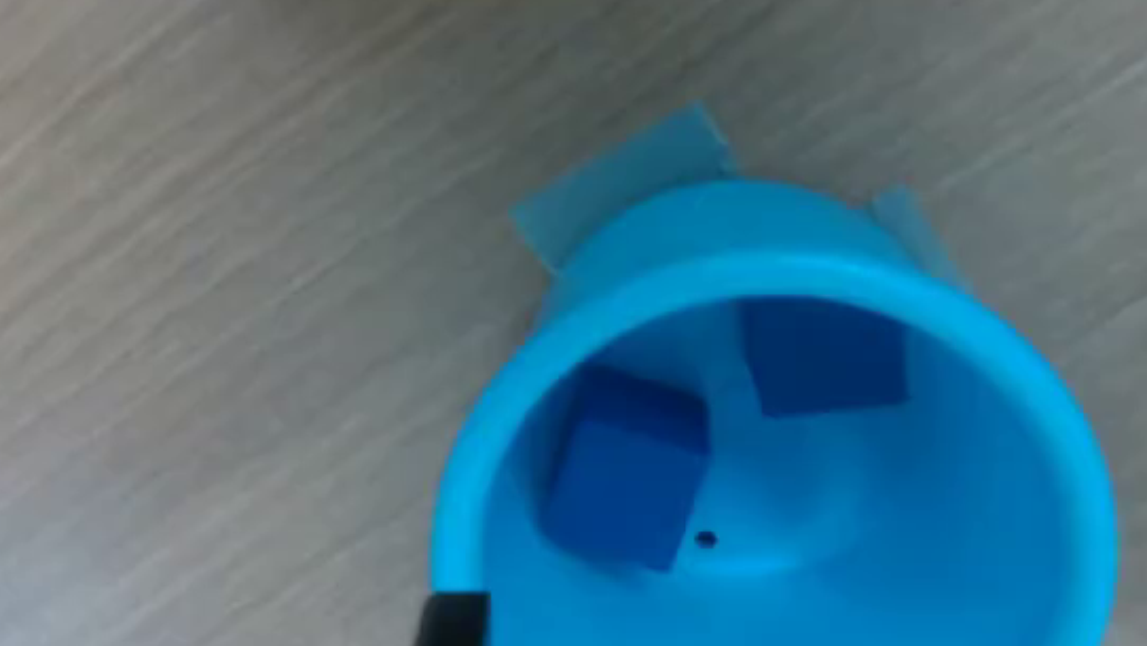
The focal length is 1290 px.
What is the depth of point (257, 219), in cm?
25.8
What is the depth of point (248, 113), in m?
0.252
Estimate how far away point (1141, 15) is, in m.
0.241
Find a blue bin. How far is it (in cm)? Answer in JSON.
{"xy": [927, 536], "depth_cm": 24.0}
